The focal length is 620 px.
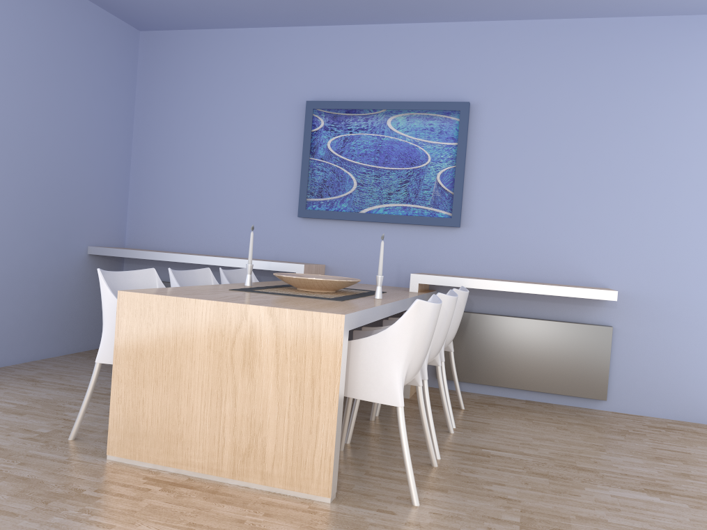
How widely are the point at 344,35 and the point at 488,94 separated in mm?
1217

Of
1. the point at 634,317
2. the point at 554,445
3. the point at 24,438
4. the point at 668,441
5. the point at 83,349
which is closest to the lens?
the point at 24,438

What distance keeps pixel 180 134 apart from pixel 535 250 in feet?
9.88

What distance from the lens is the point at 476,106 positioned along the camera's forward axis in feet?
14.7

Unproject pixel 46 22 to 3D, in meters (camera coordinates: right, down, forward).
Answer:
(-2.13, -1.68, 4.29)

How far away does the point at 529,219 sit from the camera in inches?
173

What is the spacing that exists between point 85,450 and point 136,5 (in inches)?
136

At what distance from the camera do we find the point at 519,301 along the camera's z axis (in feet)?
14.5

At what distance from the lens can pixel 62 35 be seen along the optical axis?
4.44 m

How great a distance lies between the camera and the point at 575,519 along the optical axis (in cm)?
236

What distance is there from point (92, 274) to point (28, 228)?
2.46 ft

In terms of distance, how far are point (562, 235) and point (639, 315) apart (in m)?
0.74

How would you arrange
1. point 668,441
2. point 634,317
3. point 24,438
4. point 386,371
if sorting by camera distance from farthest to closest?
point 634,317
point 668,441
point 24,438
point 386,371

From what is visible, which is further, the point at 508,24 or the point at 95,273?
the point at 95,273

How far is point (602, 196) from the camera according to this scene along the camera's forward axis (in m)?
4.25

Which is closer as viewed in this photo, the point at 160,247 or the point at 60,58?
the point at 60,58

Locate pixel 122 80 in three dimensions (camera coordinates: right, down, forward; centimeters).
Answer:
(-191, -153, 511)

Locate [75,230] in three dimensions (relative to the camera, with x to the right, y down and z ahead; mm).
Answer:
(-2127, -261, 4728)

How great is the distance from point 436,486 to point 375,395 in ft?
1.67

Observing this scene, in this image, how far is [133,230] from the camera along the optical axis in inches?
208

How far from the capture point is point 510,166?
4.42m

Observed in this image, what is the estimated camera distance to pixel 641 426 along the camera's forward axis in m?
3.88

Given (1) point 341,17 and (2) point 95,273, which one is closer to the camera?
(1) point 341,17
